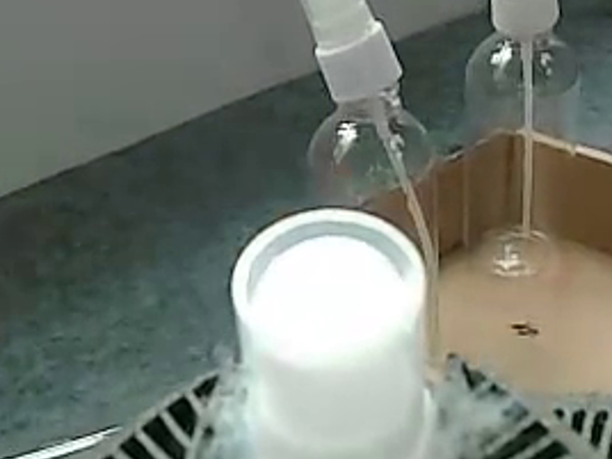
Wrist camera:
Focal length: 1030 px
**Report the depth value at the point at 90,186.**
Roughly 26 inches.

**Work out whether the point at 14,407 or the point at 594,85 is the more distant one.**
The point at 594,85.

**Say the depth of the point at 42,117.**
Roughly 25 inches.

**From where the camera stands, is the point at 122,60 or the point at 115,364 closer?**
The point at 115,364.

**What's the 3D distance the point at 42,117 to the point at 594,85?**
Roughly 15 inches.

